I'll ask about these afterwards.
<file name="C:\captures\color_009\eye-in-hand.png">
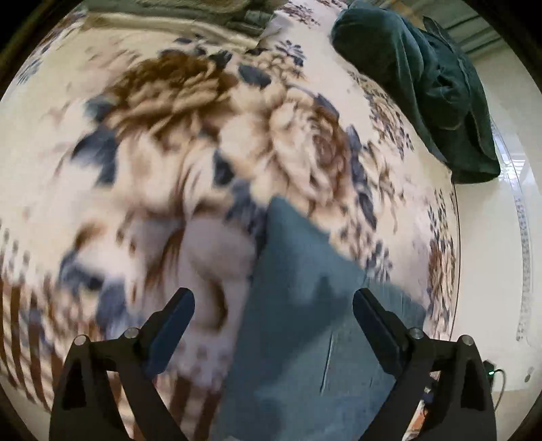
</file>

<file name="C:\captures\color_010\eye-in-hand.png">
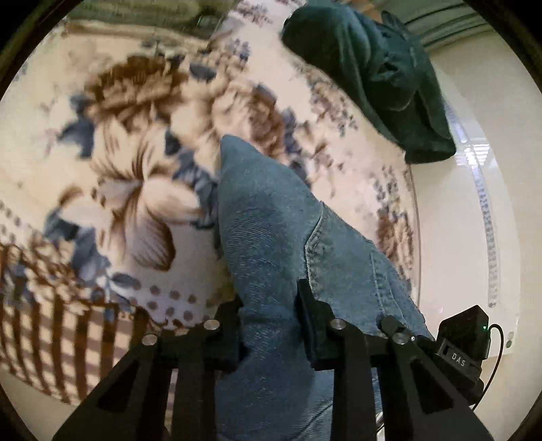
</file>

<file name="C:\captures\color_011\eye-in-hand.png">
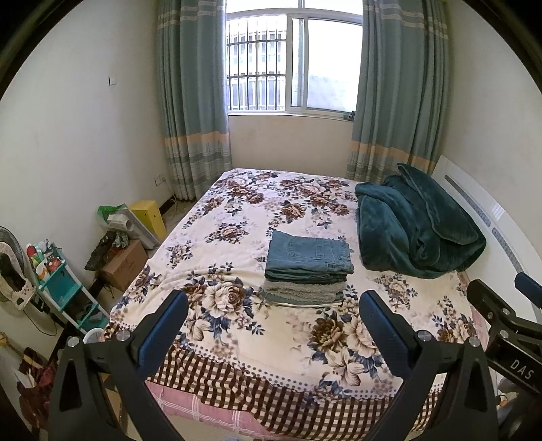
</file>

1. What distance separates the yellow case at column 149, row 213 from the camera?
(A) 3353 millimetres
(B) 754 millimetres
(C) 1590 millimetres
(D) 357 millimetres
C
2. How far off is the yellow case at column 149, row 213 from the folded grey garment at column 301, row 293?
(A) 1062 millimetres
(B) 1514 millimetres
B
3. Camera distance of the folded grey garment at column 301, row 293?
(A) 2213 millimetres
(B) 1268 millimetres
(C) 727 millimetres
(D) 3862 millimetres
C
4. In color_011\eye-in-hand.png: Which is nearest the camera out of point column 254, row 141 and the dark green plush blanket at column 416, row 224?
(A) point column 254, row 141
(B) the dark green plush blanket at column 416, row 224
B
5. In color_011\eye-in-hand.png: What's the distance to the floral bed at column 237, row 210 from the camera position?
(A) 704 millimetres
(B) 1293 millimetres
B
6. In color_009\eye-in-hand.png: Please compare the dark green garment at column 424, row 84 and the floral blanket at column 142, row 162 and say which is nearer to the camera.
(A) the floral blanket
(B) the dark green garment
A
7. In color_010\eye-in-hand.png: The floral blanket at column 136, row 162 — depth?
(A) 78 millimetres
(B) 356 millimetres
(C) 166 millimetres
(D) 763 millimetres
C
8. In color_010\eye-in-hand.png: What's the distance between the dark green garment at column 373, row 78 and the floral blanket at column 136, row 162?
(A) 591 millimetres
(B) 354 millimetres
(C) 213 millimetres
A
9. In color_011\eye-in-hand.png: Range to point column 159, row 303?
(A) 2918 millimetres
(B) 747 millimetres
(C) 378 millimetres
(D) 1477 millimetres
B
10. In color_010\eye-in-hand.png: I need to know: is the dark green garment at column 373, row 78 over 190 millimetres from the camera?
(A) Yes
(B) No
A
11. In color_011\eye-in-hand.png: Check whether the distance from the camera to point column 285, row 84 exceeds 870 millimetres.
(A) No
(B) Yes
B
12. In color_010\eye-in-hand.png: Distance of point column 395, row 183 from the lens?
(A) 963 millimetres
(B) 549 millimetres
B
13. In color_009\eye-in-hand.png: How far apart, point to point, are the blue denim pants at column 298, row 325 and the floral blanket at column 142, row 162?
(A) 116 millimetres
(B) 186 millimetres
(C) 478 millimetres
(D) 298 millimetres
B
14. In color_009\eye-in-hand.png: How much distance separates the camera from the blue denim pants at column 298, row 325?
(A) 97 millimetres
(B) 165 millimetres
B
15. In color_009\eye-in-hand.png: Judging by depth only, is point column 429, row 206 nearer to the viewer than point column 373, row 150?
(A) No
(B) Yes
A
